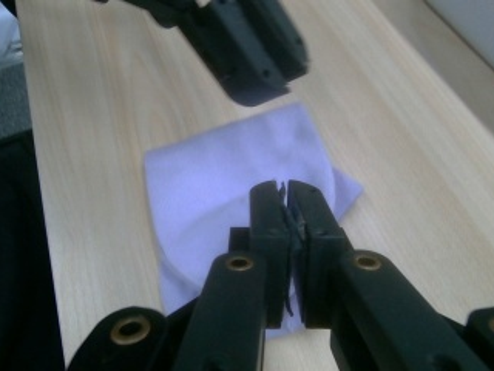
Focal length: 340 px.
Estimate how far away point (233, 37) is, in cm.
11.0
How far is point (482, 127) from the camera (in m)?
0.180
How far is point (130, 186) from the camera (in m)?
0.171
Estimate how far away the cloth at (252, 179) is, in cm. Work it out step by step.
True size ~ 9.3 cm
Edge pixels: (157, 233), (319, 142)
Apparent size = sqrt((319 - 157)**2 + (233 - 142)**2) = 186 px
Distance = focal length * true size / apparent size = 340 * 9.3 / 186 = 17.0 cm
